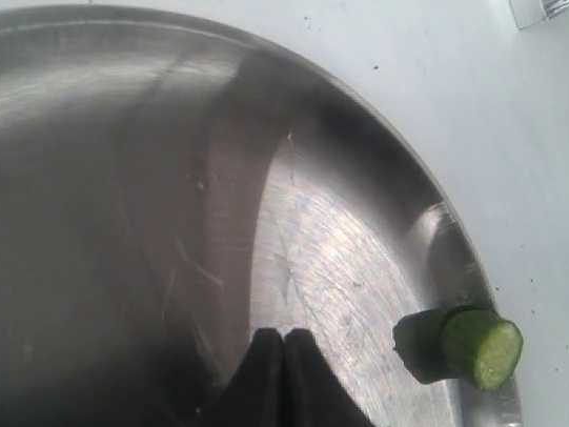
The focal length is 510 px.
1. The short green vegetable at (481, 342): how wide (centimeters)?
To grasp the short green vegetable at (481, 342), the gripper must open about 3.0 cm.
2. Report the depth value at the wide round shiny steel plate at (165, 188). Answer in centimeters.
The wide round shiny steel plate at (165, 188) sits 12.1 cm from the camera.
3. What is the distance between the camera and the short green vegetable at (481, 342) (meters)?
The camera is separated from the short green vegetable at (481, 342) by 0.185 m.
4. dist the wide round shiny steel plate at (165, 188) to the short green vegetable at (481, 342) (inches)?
The wide round shiny steel plate at (165, 188) and the short green vegetable at (481, 342) sit about 5.0 in from each other.
